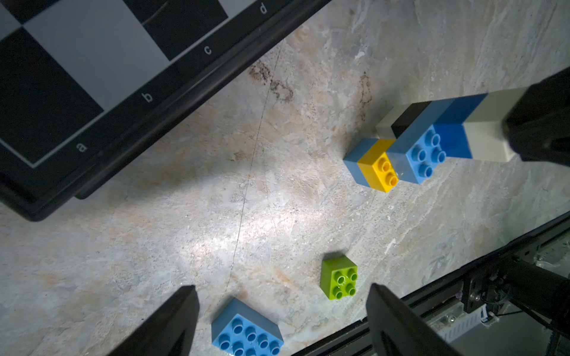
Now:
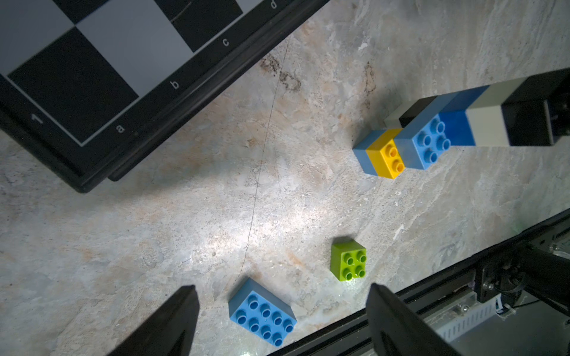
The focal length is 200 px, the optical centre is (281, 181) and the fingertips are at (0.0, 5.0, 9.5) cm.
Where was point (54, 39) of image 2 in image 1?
out of view
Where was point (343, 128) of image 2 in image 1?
[336, 141]
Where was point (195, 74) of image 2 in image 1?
[172, 86]
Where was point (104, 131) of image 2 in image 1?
[62, 150]
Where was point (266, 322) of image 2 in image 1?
[251, 345]
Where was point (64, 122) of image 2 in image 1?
[10, 140]
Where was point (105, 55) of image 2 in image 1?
[61, 62]
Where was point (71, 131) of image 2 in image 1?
[19, 150]
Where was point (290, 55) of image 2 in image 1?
[282, 62]
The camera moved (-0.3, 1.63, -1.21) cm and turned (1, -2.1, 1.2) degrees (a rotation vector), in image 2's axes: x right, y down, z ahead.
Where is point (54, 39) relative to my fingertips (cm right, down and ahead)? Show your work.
Match in image 1: out of view, so can't triangulate
Depth ≈ 10.0 cm
Right of the camera ≈ -11.4 cm
Down from the camera ≈ -6.7 cm
Offset = (right, down, depth) − fingertips = (-11.4, -6.7, 10.0) − (0.0, 5.0, 9.5) = (-11.4, -11.7, 0.5) cm
Is that point where the fingertips would close? no
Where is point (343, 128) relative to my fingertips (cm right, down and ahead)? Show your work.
Match in image 1: (336, 141)
Lens distortion: small, but non-square pixels can throw off triangulation
Depth ≈ 20.3 cm
Right of the camera ≈ 6.3 cm
Down from the camera ≈ -5.0 cm
Offset = (right, down, depth) − fingertips = (6.3, -5.0, 20.3) − (0.0, 5.0, 9.5) = (6.3, -10.0, 10.8) cm
Is that point where the fingertips would close? no
